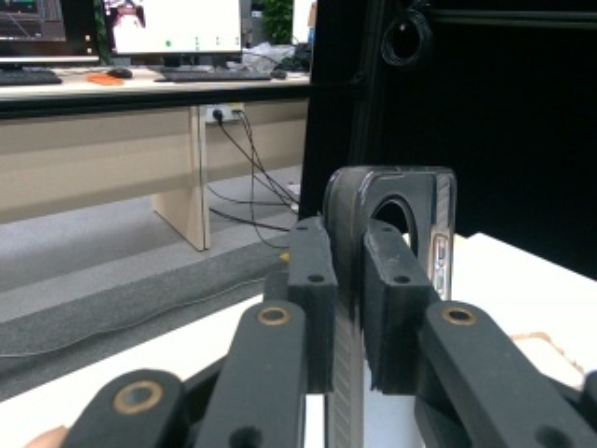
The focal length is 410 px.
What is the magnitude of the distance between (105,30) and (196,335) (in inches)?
62.90

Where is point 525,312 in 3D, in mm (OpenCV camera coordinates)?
(290, 114, 509)

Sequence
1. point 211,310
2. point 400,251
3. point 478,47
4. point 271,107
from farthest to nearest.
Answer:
point 271,107 → point 211,310 → point 478,47 → point 400,251

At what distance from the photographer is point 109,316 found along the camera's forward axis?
146.1cm

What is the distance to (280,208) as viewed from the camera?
7.494 ft

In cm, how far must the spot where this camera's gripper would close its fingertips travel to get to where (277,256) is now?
176.8

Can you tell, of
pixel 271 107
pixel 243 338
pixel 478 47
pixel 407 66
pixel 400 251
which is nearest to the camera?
pixel 243 338

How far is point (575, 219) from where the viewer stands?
1.095m

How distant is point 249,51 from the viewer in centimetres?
192.5

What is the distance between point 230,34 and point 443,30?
1044 mm

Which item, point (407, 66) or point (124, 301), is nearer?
point (407, 66)

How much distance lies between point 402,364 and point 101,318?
1.580 metres

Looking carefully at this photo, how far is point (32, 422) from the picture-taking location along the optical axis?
14.55 inches

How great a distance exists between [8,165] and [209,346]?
1.218 m

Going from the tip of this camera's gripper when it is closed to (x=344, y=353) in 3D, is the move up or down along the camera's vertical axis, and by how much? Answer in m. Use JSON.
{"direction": "down", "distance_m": 0.025}

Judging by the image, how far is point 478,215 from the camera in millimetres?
1310

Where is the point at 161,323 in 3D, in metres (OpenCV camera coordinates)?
(-0.485, 0.354, 1.443)

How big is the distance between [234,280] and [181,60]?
3.344ft

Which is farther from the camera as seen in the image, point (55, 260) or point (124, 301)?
point (55, 260)

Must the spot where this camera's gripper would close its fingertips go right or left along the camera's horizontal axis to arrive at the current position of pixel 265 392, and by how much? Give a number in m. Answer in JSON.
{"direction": "left", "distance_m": 0.017}

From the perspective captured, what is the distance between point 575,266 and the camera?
44.23 inches

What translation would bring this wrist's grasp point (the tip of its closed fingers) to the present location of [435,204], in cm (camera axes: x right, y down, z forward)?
(2.9, -1.3, 0.7)

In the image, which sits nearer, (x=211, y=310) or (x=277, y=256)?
(x=211, y=310)

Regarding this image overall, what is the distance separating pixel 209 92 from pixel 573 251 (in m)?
1.124

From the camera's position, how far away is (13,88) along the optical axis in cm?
124.6

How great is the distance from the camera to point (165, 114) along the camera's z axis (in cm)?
151.7

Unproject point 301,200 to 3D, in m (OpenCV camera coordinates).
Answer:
(0.013, -0.097, 1.698)
